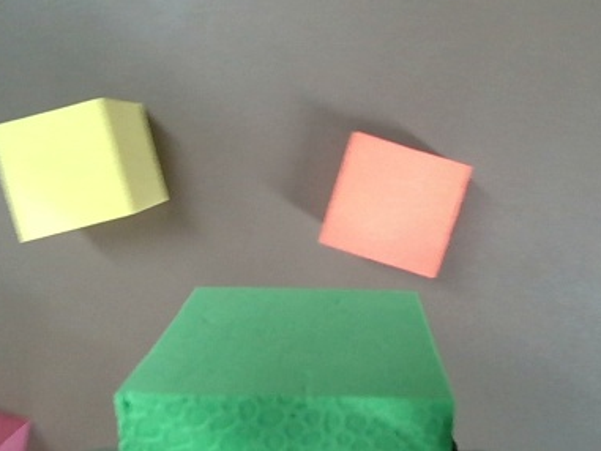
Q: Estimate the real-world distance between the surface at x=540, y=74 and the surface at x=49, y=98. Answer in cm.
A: 29.1
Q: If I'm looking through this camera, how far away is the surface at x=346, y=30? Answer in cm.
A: 35.2
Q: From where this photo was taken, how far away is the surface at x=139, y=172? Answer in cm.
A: 33.8
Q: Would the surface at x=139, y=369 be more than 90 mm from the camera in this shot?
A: Yep.
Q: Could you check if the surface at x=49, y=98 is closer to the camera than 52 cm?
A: Yep.
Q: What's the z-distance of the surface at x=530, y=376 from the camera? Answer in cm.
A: 37.7
